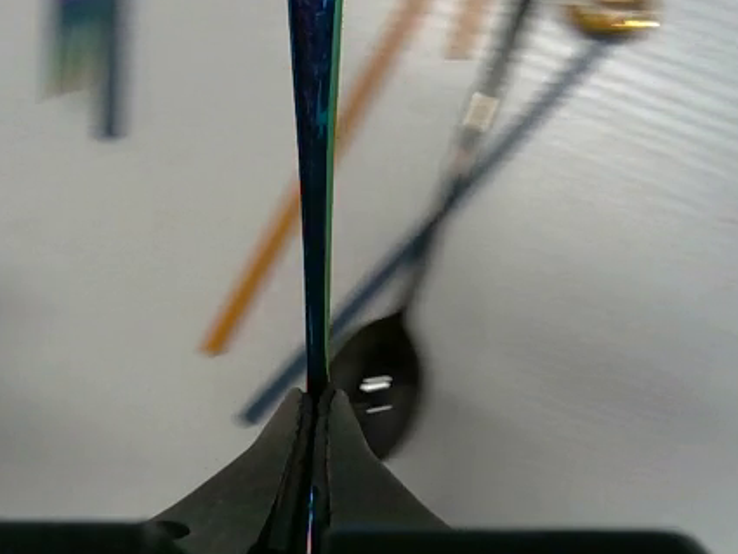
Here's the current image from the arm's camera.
lens-to-spot at pixel (285,197) distance (centimetres): 25
Euclidean distance the spot at pixel (65,49) to the spot at pixel (214,405) (centimetres): 15
camera proximity the spot at pixel (629,0) vs the spot at pixel (214,405): spot at pixel (629,0)
range the spot at pixel (6,132) to the spot at pixel (94,16) (centimetres): 6
the spot at pixel (285,197) to the spot at pixel (337,191) dist (centimetres): 2
viewer distance to the spot at pixel (6,132) (centimetres): 28
the spot at pixel (65,49) z-depth (centimetres): 27
viewer distance to the spot at pixel (94,16) (centimetres): 26
